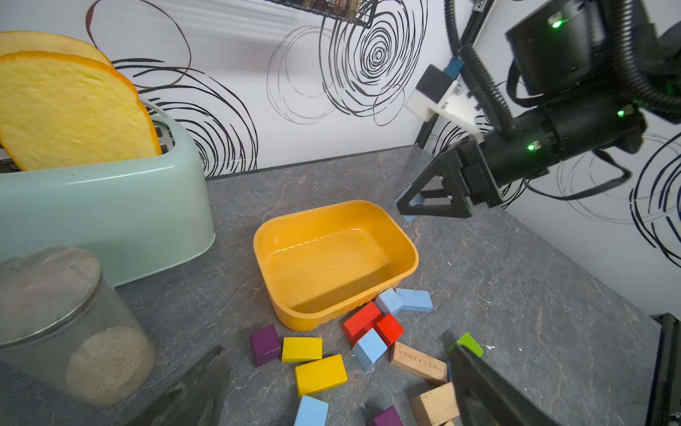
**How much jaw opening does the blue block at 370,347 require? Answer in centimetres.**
3.9 centimetres.

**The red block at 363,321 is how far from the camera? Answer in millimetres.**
342 millimetres.

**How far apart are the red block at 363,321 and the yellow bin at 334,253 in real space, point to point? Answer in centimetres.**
12.6 centimetres.

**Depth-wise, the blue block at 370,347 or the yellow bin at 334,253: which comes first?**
The blue block.

